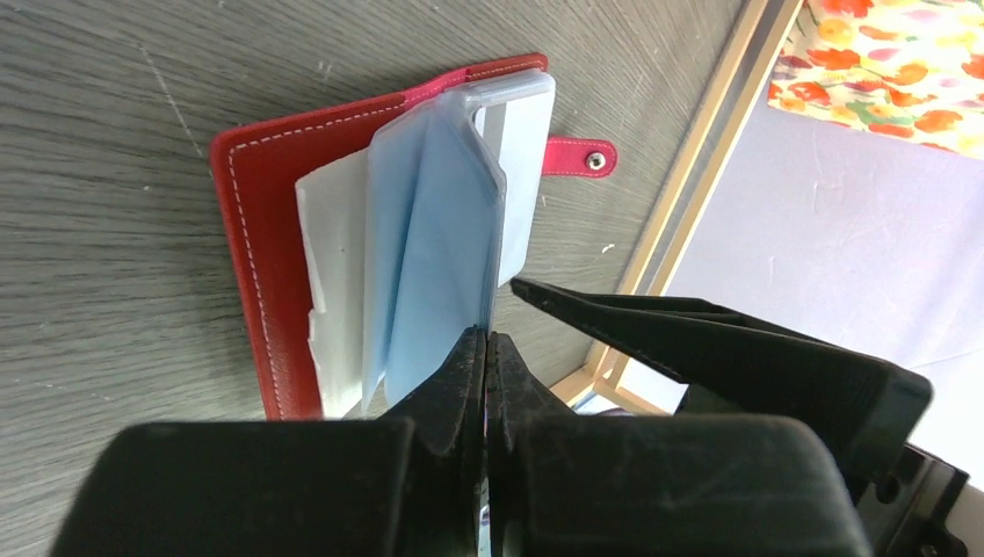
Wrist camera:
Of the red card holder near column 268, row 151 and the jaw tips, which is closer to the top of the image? the red card holder near column 268, row 151
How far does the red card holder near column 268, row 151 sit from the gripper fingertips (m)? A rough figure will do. 0.08
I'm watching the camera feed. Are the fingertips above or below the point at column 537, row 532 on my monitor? above
